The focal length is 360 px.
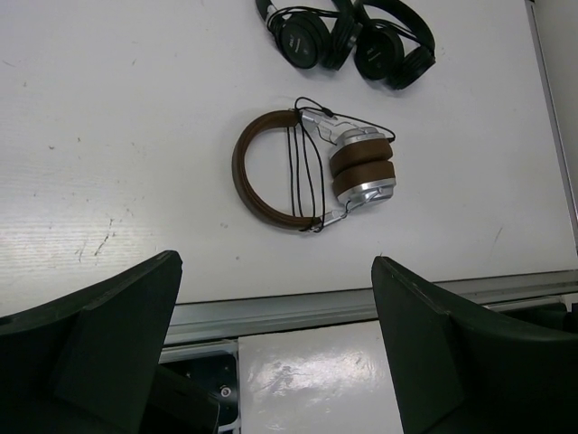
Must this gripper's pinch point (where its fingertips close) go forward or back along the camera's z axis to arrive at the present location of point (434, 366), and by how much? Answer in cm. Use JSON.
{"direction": "back", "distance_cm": 6.5}

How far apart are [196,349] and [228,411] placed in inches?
2.91

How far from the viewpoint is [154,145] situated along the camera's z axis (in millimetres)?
392

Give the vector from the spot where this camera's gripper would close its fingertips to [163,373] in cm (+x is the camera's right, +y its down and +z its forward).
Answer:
(-8.2, 9.1, 9.8)

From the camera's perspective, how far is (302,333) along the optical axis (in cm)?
42.0

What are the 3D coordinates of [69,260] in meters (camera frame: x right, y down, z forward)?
(-0.212, 0.039, 0.339)

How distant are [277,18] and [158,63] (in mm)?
161

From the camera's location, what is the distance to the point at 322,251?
1.498ft

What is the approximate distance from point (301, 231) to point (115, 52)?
0.30 m

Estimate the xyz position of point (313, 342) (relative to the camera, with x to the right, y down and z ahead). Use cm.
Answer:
(3.0, 14.6, 42.4)

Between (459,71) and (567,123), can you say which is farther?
(567,123)

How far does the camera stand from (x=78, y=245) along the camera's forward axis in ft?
1.13

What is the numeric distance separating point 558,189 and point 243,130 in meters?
0.67

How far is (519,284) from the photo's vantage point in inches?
23.85

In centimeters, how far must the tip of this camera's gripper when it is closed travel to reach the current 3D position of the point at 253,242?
27.3

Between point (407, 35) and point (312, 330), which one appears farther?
point (407, 35)

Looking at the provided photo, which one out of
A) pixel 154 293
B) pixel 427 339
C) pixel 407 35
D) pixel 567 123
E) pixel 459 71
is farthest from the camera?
pixel 567 123

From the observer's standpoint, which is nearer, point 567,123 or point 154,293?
point 154,293

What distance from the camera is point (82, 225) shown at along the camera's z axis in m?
0.35

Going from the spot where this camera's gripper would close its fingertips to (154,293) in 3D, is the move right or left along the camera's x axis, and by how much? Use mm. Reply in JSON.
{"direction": "left", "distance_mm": 40}

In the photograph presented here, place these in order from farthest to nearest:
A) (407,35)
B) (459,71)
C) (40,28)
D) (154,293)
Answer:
(459,71)
(407,35)
(40,28)
(154,293)

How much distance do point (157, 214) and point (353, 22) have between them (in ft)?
1.15

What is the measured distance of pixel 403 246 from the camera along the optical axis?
51.4 centimetres

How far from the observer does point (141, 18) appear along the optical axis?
1.352ft

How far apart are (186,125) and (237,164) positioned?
0.08 m

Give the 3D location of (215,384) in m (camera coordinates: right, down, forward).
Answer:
(-0.077, 0.171, 0.367)

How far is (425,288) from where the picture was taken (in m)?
0.10
